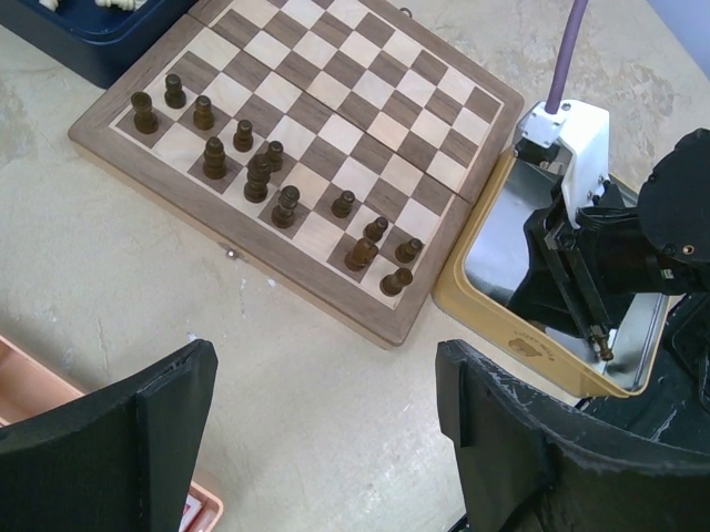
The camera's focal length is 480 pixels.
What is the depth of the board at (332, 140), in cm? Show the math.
Actual size ≈ 28.6 cm
Opposite edges: (166, 33), (462, 225)
Size in pixels = √((462 - 166)² + (225 - 33)²) = 353 px
Depth = focal length · actual size / size in pixels = 480 · 28.6 / 353 = 38.9 cm
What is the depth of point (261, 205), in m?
0.36
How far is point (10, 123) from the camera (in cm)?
34.9
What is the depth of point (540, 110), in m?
0.29
